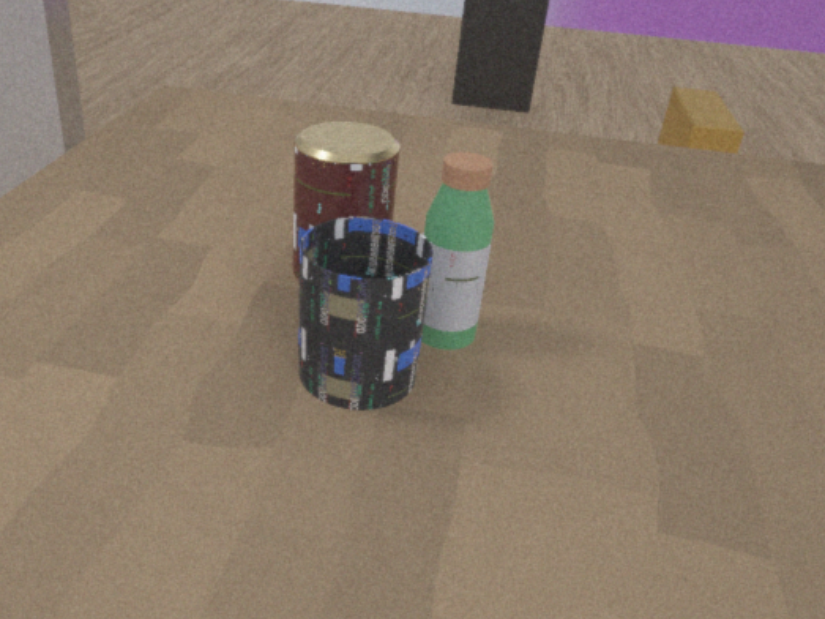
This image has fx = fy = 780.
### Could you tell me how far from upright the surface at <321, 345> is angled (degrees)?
1°

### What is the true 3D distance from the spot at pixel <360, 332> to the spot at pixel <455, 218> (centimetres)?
10 centimeters

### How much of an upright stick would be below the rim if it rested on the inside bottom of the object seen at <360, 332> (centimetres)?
9 centimeters

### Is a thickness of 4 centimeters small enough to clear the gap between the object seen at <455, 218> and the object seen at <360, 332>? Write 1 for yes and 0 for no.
0

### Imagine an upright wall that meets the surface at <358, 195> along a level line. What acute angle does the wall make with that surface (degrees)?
0°

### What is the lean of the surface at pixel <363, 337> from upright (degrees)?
0°

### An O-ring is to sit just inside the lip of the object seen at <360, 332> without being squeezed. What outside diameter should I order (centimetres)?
7 centimeters

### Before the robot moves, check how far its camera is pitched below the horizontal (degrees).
32°

